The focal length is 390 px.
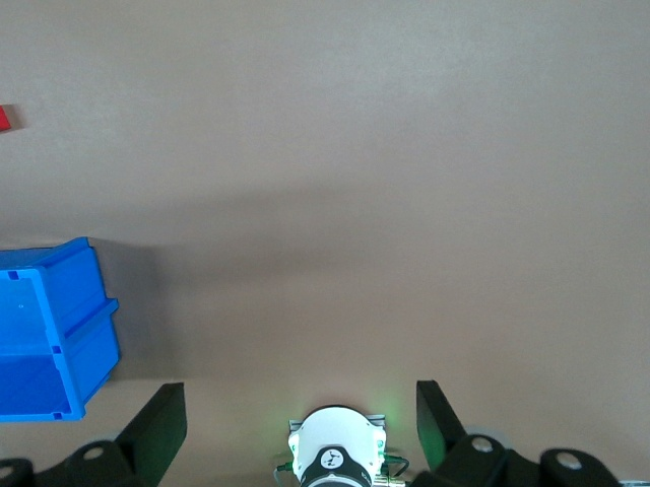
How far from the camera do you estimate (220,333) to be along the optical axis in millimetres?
711

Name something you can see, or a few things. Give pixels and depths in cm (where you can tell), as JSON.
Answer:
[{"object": "blue bin", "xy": [71, 336], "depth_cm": 58.3}, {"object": "red cube", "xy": [5, 119]}]

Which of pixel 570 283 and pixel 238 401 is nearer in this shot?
pixel 570 283

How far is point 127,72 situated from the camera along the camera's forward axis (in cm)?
58.0

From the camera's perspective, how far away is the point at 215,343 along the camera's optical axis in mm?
718

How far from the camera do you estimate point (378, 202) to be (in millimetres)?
622

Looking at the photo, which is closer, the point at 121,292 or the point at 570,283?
the point at 570,283

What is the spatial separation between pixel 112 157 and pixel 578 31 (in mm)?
710

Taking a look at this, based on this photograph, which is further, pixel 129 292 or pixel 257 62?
pixel 129 292

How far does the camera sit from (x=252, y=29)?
0.55 m

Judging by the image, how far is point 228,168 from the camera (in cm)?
61.8

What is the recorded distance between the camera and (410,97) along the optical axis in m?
0.57

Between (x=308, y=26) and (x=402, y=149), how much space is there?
0.722ft

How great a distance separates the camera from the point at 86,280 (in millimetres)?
644

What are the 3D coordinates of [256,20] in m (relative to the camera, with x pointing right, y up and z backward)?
(-0.100, 0.317, -0.550)

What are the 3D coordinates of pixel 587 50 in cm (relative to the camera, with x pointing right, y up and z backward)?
(36.1, 27.1, -54.1)

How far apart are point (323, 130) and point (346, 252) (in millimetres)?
197

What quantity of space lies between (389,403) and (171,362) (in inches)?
16.48
